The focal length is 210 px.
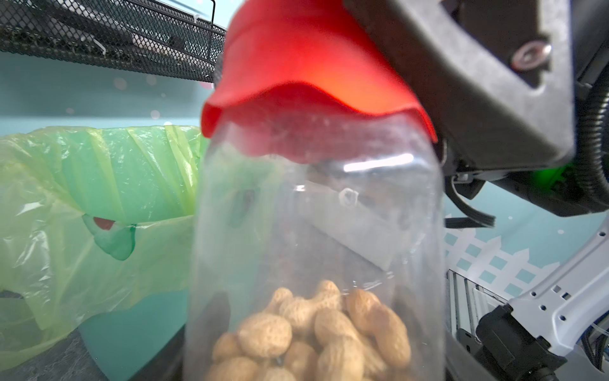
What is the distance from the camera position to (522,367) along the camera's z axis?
0.963ft

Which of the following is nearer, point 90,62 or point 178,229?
point 178,229

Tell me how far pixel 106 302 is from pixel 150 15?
15.14 inches

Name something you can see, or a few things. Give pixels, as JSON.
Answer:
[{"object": "clear plastic jar", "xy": [313, 215]}]

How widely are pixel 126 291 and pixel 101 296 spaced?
12 mm

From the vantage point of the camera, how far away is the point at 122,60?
0.956 ft

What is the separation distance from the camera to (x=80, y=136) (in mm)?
231

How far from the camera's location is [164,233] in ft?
0.471

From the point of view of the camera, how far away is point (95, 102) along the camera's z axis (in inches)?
16.30

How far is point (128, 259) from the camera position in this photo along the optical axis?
0.134m

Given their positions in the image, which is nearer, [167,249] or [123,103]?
[167,249]

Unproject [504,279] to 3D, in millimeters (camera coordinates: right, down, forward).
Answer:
(542, 244, 584)

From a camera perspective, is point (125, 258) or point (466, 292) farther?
point (466, 292)

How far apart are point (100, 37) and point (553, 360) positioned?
706 mm

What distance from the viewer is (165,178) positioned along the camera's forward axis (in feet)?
0.987

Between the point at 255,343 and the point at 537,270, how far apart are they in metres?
0.802

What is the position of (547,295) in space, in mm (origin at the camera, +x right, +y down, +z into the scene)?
(334, 145, 294)

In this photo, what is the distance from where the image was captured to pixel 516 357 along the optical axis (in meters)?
0.300
